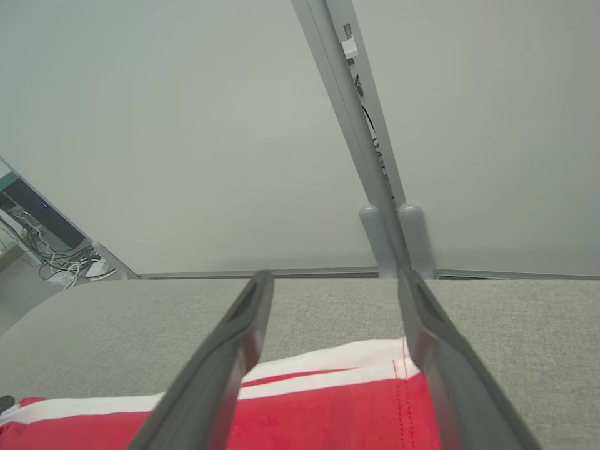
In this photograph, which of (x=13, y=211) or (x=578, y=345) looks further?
(x=13, y=211)

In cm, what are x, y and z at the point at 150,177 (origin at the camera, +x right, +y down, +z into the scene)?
(-34.2, -10.8, 74.8)

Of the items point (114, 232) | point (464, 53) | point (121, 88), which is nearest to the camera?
point (464, 53)

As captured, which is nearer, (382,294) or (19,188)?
(382,294)

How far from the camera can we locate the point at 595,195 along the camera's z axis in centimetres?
36.5

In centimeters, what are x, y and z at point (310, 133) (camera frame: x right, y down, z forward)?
(1.7, -14.7, 50.9)

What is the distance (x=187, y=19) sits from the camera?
0.467 metres

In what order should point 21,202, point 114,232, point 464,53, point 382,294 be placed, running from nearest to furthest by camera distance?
point 382,294 < point 464,53 < point 114,232 < point 21,202

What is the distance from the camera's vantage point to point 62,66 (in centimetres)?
62.5

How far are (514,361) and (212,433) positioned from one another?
158 mm

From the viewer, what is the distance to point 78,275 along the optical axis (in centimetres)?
152.4

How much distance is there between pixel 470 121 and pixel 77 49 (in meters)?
0.660

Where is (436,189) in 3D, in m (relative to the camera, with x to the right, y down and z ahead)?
(0.213, -0.055, 0.467)

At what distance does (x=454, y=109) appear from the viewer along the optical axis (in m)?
0.383

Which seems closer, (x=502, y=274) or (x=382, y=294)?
(x=382, y=294)

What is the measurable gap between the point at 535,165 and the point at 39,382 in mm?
621

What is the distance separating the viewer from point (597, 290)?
0.523ft

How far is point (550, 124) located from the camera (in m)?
0.343

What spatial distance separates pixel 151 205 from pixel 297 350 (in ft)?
2.400

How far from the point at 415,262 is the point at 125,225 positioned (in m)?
0.820

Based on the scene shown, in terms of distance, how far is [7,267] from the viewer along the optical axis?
2.227 m

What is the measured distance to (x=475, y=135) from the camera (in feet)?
1.283

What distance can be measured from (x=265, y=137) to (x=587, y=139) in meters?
0.455
